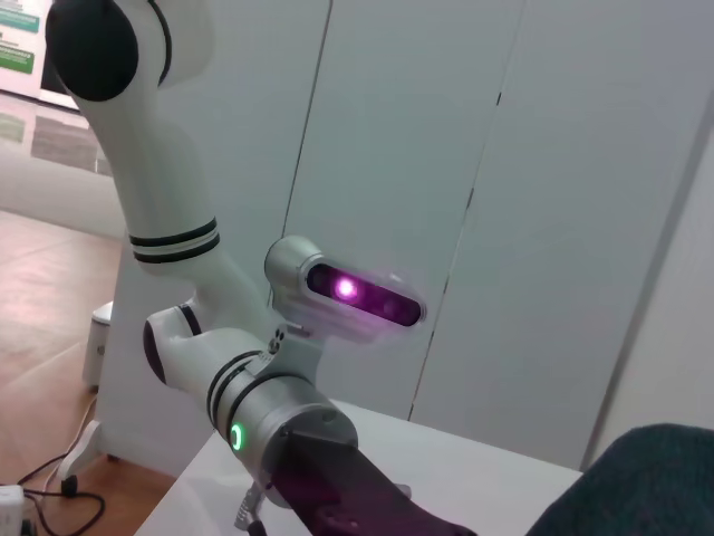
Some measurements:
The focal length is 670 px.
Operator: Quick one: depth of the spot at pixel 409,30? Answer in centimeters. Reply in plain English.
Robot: 130 cm or so.
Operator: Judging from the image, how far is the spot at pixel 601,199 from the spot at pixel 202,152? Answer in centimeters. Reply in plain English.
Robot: Best guess: 86 cm.
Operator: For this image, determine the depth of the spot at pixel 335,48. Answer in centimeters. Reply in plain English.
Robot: Around 136 cm.
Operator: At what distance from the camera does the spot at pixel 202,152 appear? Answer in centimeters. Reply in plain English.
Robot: 153 cm or so.
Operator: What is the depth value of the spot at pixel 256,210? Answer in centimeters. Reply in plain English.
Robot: About 153 cm from the camera.
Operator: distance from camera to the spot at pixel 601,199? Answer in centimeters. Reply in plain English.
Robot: The depth is 126 cm.
